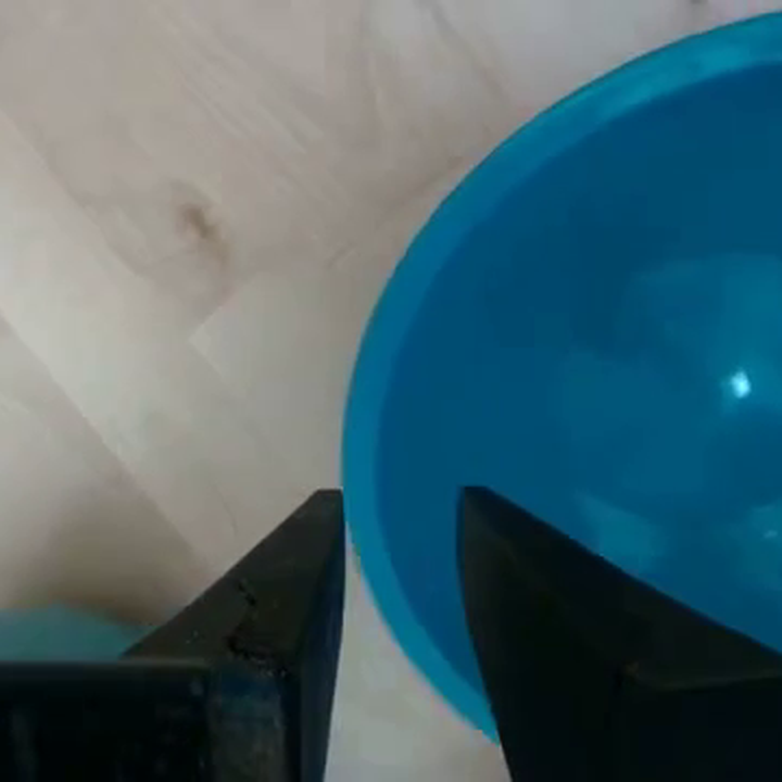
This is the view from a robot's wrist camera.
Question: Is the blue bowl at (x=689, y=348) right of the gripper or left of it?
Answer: Right, judging by the image.

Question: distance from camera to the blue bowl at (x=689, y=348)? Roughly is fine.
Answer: That's 17 cm.

